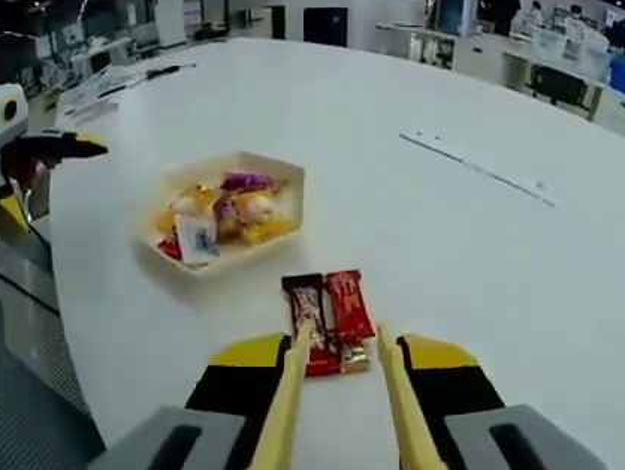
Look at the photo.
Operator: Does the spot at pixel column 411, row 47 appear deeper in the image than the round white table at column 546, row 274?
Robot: yes
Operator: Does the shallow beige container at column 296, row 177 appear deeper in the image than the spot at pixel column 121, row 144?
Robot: no
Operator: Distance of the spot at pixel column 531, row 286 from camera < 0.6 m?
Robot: yes
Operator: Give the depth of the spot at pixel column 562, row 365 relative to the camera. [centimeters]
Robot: I'd estimate 19.9 cm.
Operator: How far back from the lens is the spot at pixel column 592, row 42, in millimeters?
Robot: It's roughly 1191 mm from the lens.
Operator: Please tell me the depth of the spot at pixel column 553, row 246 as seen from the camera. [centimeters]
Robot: Its depth is about 30.6 cm.
